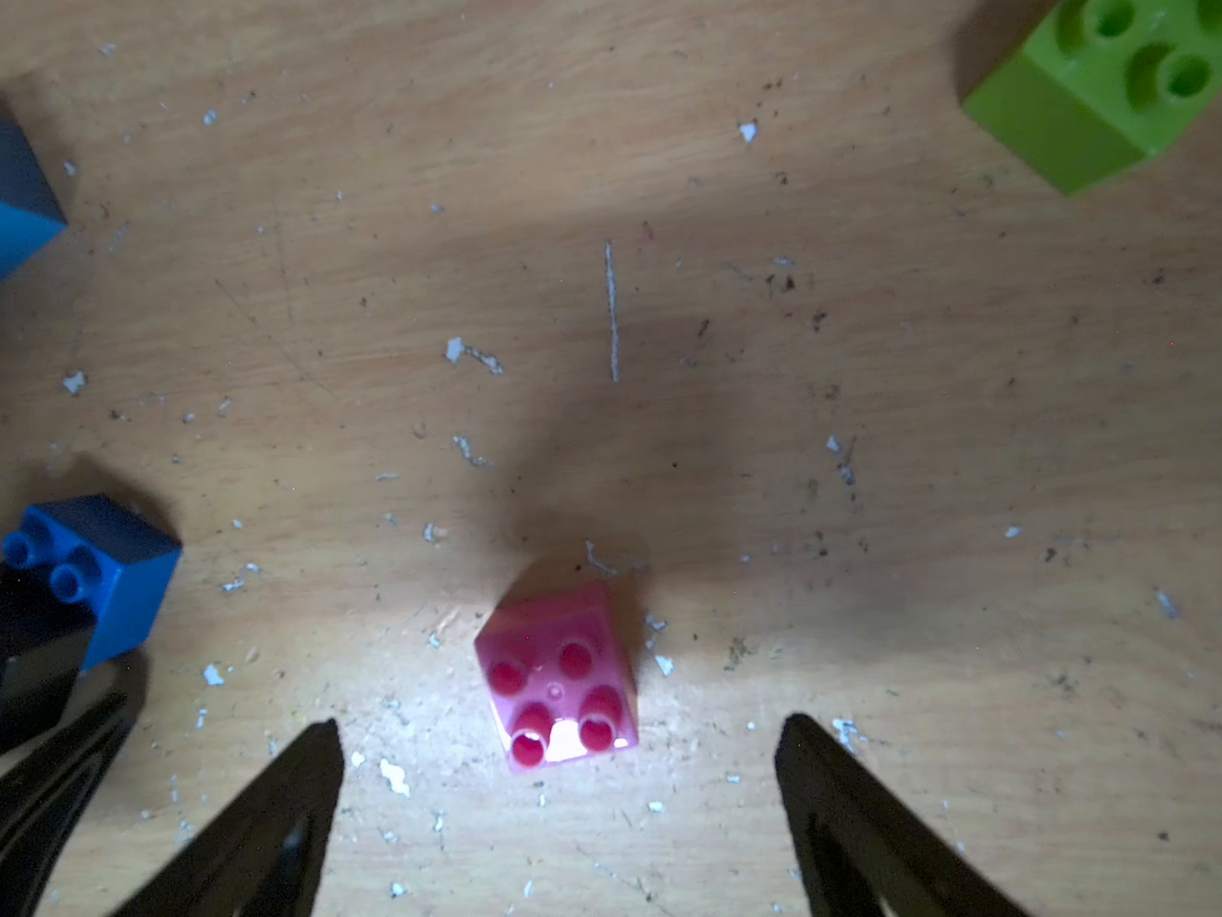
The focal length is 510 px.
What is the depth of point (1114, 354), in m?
0.115
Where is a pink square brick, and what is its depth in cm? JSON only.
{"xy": [554, 663], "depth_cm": 11.5}
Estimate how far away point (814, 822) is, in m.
0.085
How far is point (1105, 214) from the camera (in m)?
0.113
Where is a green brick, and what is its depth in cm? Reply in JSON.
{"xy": [1120, 68], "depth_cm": 9.5}
